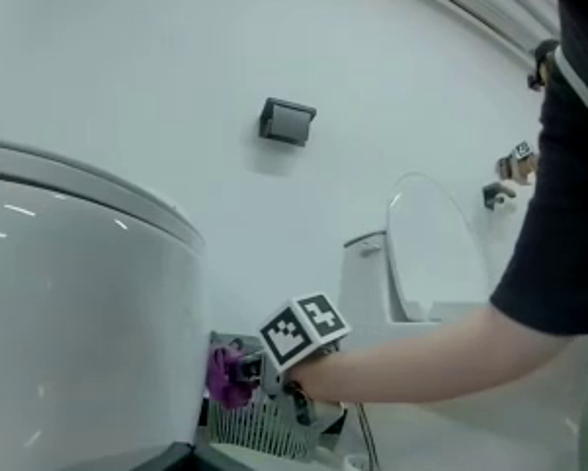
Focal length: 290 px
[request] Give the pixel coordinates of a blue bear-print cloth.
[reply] This photo doesn't show any blue bear-print cloth.
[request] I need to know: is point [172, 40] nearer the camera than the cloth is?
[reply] No.
